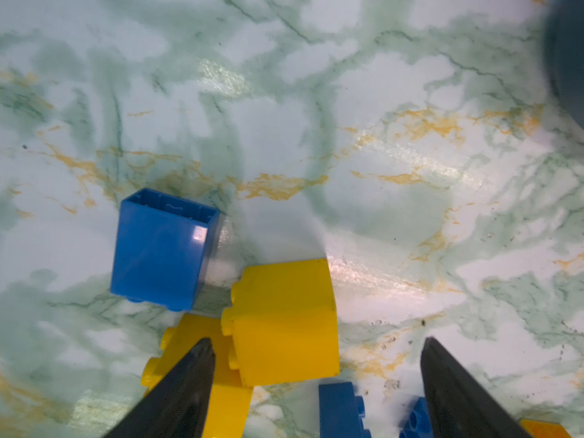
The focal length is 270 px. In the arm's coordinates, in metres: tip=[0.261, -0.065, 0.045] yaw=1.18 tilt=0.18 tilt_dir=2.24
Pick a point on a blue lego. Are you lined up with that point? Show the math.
Blue lego: pixel (164, 249)
Where the gripper would land: (310, 334)
Offset right in the image ≈ -0.056 m
Offset up in the image ≈ 0.028 m
Image right, in the arm's axes = (cos(yaw), sin(yaw)) = (cos(1.18), sin(1.18)) = (0.381, 0.925)
Image up, in the arm's axes = (-sin(yaw), cos(yaw)) = (-0.925, 0.381)
Move = offset right · image right + offset up · image up = -0.056 · (0.381, 0.925) + 0.028 · (-0.925, 0.381) = (-0.047, -0.041) m
New position = tip + move = (0.261, -0.065) + (-0.047, -0.041) = (0.214, -0.106) m
Distance to move = √((-0.047)² + (-0.041)²) = 0.062 m
Lined up (within 0.02 m)? 0.062 ≥ 0.02, so no
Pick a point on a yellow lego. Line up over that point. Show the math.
Yellow lego: pixel (283, 320)
Where the gripper would land: (310, 334)
Offset right in the image ≈ -0.010 m
Offset up in the image ≈ 0.007 m
Image right, in the arm's axes = (cos(yaw), sin(yaw)) = (cos(1.18), sin(1.18)) = (0.381, 0.925)
Image up, in the arm's axes = (-sin(yaw), cos(yaw)) = (-0.925, 0.381)
Move = offset right · image right + offset up · image up = -0.010 · (0.381, 0.925) + 0.007 · (-0.925, 0.381) = (-0.010, -0.007) m
New position = tip + move = (0.261, -0.065) + (-0.010, -0.007) = (0.251, -0.072) m
Distance to move = √((-0.010)² + (-0.007)²) = 0.012 m
Lined up before the move (within 0.02 m)? 0.012 < 0.02, so yes
